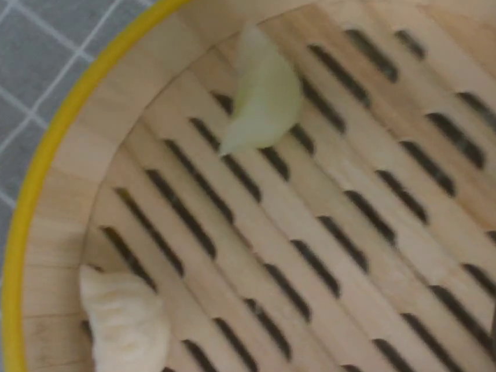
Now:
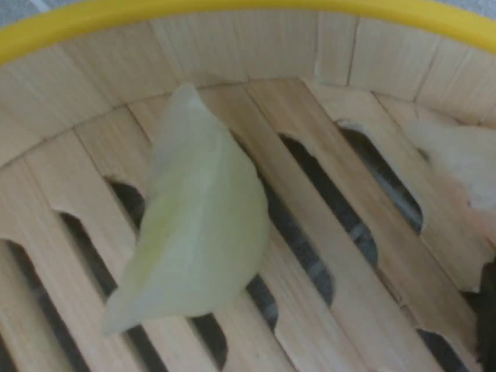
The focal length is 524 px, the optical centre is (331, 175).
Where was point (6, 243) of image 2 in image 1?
[163, 141]
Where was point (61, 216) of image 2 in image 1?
[190, 120]
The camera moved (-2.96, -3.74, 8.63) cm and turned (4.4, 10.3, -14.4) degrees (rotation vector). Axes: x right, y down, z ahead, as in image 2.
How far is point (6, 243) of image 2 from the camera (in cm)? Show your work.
Match in image 1: (163, 141)
Lens distortion: small
Corrected for the turn = (163, 141) rotated by (-4.4, -10.3, 14.4) degrees = (64, 124)
Parallax in y = 124 - 243 = -119 px
Pixels from centre = 124 - 175 = -51 px
Depth = (focal length × move down - pixels from centre × move ahead) / parallax = (524 × (-3.74) - (-51) × 8.63) / (-119) = (-1959.76 - (-440.13)) / (-119) = -1519.63 / (-119) = 12.8 cm
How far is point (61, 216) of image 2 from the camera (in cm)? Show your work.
Match in image 1: (190, 120)
Lens distortion: small
Corrected for the turn = (190, 120) rotated by (-4.4, -10.3, 14.4) degrees = (100, 110)
Parallax in y = 110 - 216 = -106 px
Pixels from centre = 110 - 175 = -65 px
Depth = (focal length × move down - pixels from centre × move ahead) / parallax = (524 × (-3.74) - (-65) × 8.63) / (-106) = (-1959.76 - (-560.95)) / (-106) = -1398.81 / (-106) = 13.2 cm
